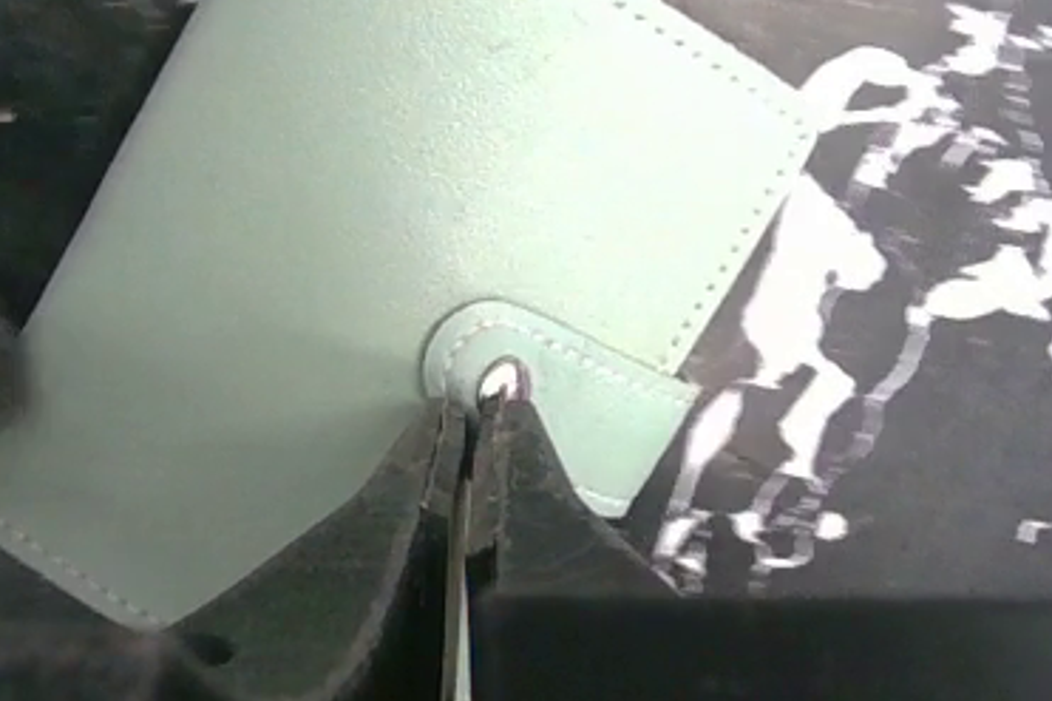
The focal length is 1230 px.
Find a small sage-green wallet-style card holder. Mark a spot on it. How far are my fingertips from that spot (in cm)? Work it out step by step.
Where the fingertips would meet: at (470, 428), depth ≈ 14.9 cm
Small sage-green wallet-style card holder: at (455, 171), depth ≈ 15.1 cm
Ahead = object depth - fingertip depth = 15.1 - 14.9 = 0.2 cm
Right of the fingertips ≈ -0.2 cm
Down from the fingertips ≈ -3.1 cm
Total distance = sqrt(ahead^2 + right^2 + down^2) = sqrt(0.2^2 + (-0.2)^2 + (-3.1)^2) = 3.1 cm
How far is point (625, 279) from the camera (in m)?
0.159
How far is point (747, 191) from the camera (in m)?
0.163
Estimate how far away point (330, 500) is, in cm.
15.8
